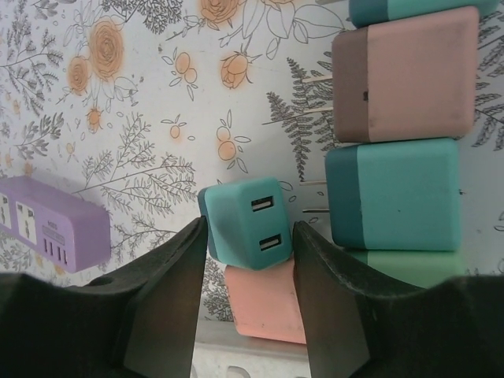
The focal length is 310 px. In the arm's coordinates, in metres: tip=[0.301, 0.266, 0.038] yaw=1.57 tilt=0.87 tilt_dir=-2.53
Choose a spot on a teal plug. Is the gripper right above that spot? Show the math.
Teal plug: pixel (245, 221)
Going straight down, the gripper lands at: (249, 227)
Gap right in the image: about 0.007 m
Gap up in the image: about 0.007 m
Image right, in the arm's axes = (cos(yaw), sin(yaw)) = (cos(1.57), sin(1.57)) = (0.001, 1.000)
Image up, in the arm's axes = (-sin(yaw), cos(yaw)) = (-1.000, 0.001)
Move = gap right * image right + gap up * image up = 0.007 * (0.001, 1.000) + 0.007 * (-1.000, 0.001) = (-0.007, 0.007) m
Goal = tip + move = (0.301, 0.266) + (-0.007, 0.007) = (0.294, 0.273) m
Length of the move = sqrt((-0.007)^2 + 0.007^2) = 0.010 m
Lined up (within 0.02 m)? 0.010 < 0.02, so yes
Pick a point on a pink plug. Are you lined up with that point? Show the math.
Pink plug: pixel (264, 311)
Going straight down, the gripper lands at: (249, 227)
Gap right in the image: about 0.009 m
Gap up in the image: about -0.042 m
Image right, in the arm's axes = (cos(yaw), sin(yaw)) = (cos(1.57), sin(1.57)) = (0.001, 1.000)
Image up, in the arm's axes = (-sin(yaw), cos(yaw)) = (-1.000, 0.001)
Move = gap right * image right + gap up * image up = 0.009 * (0.001, 1.000) + (-0.042) * (-1.000, 0.001) = (0.042, 0.009) m
Goal = tip + move = (0.301, 0.266) + (0.042, 0.009) = (0.343, 0.275) m
Length of the move = sqrt(0.042^2 + 0.009^2) = 0.043 m
Lined up (within 0.02 m)? 0.043 >= 0.02, so no
